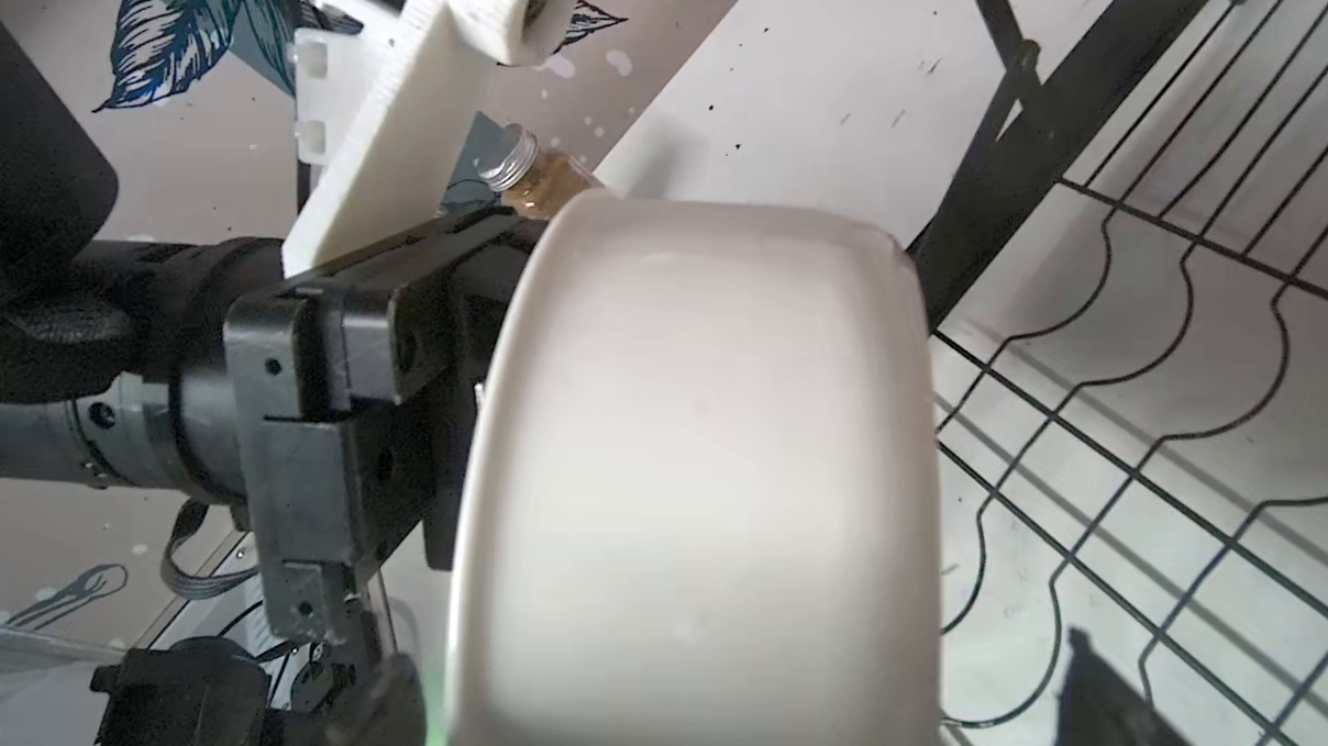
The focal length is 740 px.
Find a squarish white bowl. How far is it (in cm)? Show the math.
Location: (695, 531)
Edge pixels: (454, 563), (939, 563)
Apparent size = 939 - 454 = 485 px
True size ≈ 5.4 cm
Distance = focal length * true size / apparent size = 740 * 5.4 / 485 = 8.2 cm
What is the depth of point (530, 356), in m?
0.091
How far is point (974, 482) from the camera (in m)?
0.307
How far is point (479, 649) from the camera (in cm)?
8.0
